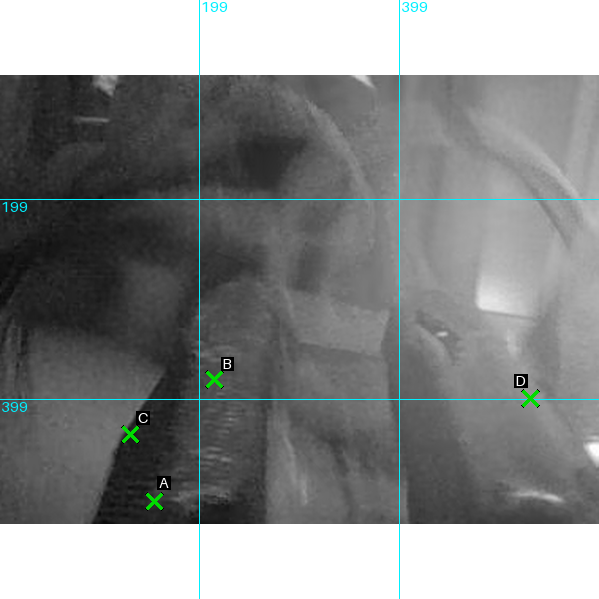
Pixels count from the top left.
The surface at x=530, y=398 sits 70 mm from the camera.
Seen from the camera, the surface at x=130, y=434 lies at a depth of 69 mm.
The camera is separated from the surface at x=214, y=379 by 70 mm.
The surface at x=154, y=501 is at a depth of 60 mm.
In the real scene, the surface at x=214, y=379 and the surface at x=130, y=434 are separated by 11 mm, point to point.
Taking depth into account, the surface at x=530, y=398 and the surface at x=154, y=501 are 40 mm apart.
